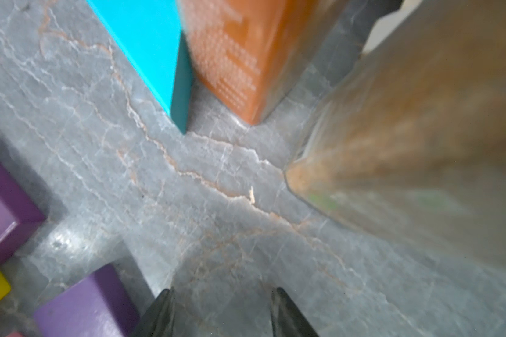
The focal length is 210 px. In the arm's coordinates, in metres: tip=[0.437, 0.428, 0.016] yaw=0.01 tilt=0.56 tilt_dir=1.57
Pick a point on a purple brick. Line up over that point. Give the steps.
Purple brick: pixel (85, 323)
Spot straight below the gripper: (224, 296)
Gap right in the image ~ -0.056 m
Gap up in the image ~ -0.003 m
Image right, in the arm's axes = (cos(yaw), sin(yaw)) = (cos(0.01), sin(0.01)) = (1.000, 0.010)
Image up, in the arm's axes = (-sin(yaw), cos(yaw)) = (-0.010, 1.000)
Move = gap right * image right + gap up * image up = -0.056 * (1.000, 0.010) + (-0.003) * (-0.010, 1.000) = (-0.056, -0.004) m
New position = tip + move = (0.437, 0.428) + (-0.056, -0.004) = (0.381, 0.424) m
Length of the move = sqrt((-0.056)**2 + (-0.004)**2) = 0.056 m
Lined up before moving (within 0.02 m)? 0.056 >= 0.02, so no
